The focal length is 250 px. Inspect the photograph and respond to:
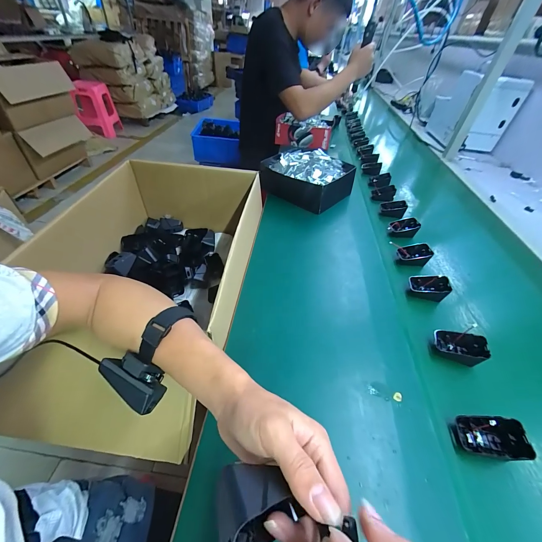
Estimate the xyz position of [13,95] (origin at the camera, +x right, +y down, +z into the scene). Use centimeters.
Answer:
(-189.6, -129.2, 187.4)

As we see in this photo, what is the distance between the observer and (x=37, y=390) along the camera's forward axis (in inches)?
14.17

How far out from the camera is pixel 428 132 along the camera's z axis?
145.8cm

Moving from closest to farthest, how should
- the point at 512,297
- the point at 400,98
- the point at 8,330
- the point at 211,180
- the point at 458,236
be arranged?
the point at 8,330 → the point at 211,180 → the point at 512,297 → the point at 458,236 → the point at 400,98

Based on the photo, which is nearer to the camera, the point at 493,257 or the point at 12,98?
the point at 493,257

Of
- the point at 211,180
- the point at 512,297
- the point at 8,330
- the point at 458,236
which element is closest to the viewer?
the point at 8,330

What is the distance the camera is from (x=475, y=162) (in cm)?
112.5

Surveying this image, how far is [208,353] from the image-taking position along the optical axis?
0.257 metres

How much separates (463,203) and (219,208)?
103.2 cm

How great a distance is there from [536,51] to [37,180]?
293.8 centimetres

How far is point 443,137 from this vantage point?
128.6cm

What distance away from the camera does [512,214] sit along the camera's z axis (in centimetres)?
82.2

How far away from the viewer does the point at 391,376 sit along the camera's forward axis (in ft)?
1.261

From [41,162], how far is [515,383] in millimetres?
2932

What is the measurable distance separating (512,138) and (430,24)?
0.745m

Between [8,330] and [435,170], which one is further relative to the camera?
[435,170]

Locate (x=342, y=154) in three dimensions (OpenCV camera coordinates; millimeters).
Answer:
(314, -514, 1118)

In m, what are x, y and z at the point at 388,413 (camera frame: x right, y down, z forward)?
(0.159, 0.194, 0.346)

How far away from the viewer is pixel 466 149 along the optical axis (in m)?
1.191

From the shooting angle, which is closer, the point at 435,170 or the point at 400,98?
the point at 435,170

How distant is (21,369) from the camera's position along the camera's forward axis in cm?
35.8

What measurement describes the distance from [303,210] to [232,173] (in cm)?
21.9

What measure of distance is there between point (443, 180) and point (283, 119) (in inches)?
31.19
